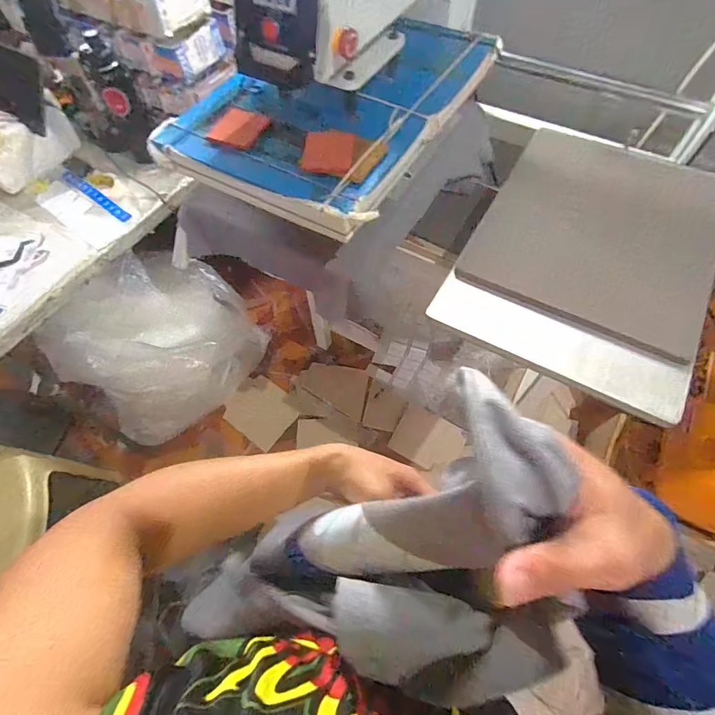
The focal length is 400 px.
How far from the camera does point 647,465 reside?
1148 millimetres

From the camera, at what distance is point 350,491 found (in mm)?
401

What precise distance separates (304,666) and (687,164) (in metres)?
1.263

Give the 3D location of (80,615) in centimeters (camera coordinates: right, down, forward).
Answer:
(-17.7, 16.5, 25.7)

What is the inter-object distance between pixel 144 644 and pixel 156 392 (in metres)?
1.025

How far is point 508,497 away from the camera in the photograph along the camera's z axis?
194 mm

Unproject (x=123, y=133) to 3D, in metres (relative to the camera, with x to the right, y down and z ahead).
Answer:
(-0.620, -0.594, 1.064)

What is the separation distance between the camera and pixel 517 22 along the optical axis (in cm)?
104.4

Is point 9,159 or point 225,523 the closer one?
point 225,523

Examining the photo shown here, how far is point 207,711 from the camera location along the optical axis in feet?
0.635

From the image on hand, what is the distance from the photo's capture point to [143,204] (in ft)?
3.392

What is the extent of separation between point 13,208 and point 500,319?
1.207m

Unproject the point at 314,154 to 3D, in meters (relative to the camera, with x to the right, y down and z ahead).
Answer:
(-0.070, -0.330, 0.653)

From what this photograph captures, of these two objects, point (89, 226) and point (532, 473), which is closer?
point (532, 473)

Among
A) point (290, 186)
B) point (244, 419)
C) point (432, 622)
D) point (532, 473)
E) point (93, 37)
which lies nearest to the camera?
point (532, 473)

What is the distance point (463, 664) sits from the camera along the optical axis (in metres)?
0.241

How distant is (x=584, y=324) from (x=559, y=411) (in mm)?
1011

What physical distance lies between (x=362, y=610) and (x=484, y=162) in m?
0.997

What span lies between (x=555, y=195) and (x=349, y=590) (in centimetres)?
78.3

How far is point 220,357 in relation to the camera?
4.220ft

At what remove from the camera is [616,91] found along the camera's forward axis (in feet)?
3.292

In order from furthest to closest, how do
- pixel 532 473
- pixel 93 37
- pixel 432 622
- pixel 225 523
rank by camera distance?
pixel 93 37, pixel 225 523, pixel 432 622, pixel 532 473

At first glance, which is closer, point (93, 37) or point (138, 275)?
point (93, 37)
